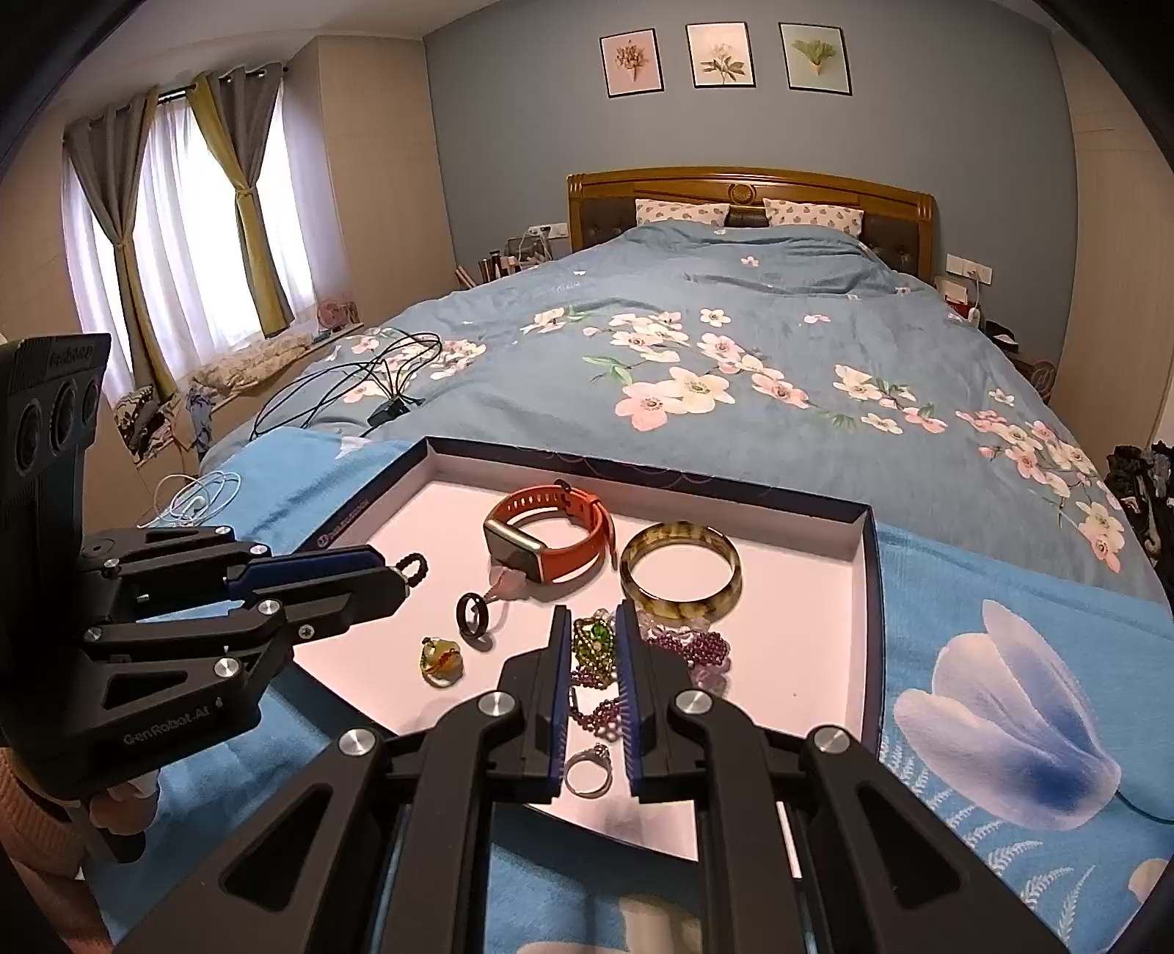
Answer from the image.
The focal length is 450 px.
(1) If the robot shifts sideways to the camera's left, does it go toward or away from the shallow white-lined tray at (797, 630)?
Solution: away from
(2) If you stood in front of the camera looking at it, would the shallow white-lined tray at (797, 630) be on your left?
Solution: yes
